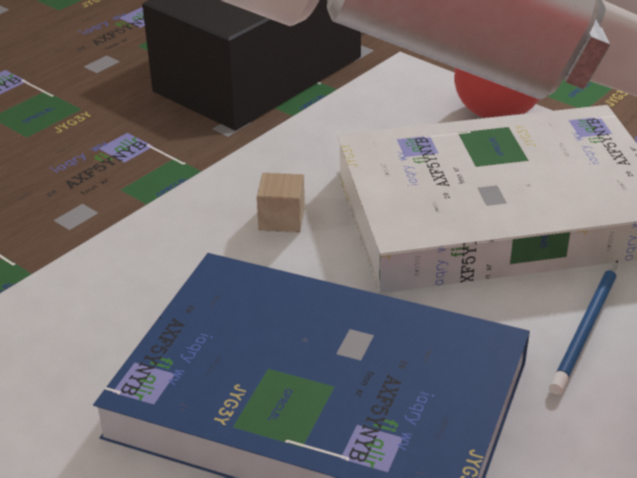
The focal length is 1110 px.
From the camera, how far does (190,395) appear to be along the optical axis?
0.65 metres

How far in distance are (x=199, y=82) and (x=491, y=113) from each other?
1.34 m

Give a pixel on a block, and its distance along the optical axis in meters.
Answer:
(281, 202), 0.806 meters

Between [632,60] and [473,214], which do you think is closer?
[632,60]

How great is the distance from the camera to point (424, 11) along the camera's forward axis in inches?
10.30

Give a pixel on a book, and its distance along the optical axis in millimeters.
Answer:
[313,381], 659 millimeters

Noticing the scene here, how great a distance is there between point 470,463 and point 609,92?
1818 millimetres

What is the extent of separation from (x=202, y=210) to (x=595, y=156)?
0.987ft

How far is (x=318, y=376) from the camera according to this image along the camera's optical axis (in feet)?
2.17

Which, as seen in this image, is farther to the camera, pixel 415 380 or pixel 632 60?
pixel 415 380

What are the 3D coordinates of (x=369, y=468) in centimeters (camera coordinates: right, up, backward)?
(2.8, -12.5, -60.6)

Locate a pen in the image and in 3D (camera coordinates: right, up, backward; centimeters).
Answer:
(583,331), at (17.3, -6.0, -72.0)

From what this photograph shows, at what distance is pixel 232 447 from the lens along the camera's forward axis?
0.62m

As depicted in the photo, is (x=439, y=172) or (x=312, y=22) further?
(x=312, y=22)

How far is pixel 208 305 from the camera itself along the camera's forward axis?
71.4 centimetres

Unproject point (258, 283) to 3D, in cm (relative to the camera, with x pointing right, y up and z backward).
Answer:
(-4.0, -2.9, -73.1)

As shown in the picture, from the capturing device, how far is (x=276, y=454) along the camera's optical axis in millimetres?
614

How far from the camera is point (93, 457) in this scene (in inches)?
25.71

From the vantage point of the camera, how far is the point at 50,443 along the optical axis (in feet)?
2.17

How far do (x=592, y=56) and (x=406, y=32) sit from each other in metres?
0.05
